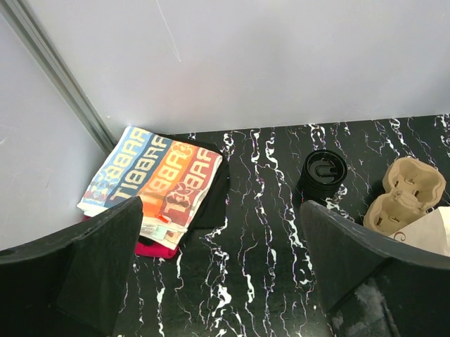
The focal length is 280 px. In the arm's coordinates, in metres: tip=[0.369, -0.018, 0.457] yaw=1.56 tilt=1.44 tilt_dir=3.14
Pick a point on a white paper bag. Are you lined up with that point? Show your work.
White paper bag: pixel (429, 233)
Going straight down, the gripper lands at: (233, 306)
Error right in the picture ≈ 0.251 m
Error up in the picture ≈ 0.056 m
Picture right, in the arm's axes = (cos(yaw), sin(yaw)) = (cos(1.56), sin(1.56)) = (0.011, 1.000)
Picture up, in the arm's axes = (-sin(yaw), cos(yaw)) = (-1.000, 0.011)
Move = error right * picture right + error up * picture up = 0.251 * (0.011, 1.000) + 0.056 * (-1.000, 0.011) = (-0.053, 0.252) m
Target = tip + move = (0.369, -0.018) + (-0.053, 0.252) = (0.316, 0.234) m
Length of the move = sqrt((-0.053)^2 + 0.252^2) = 0.258 m
Lined up (within 0.02 m)? 0.258 >= 0.02, so no
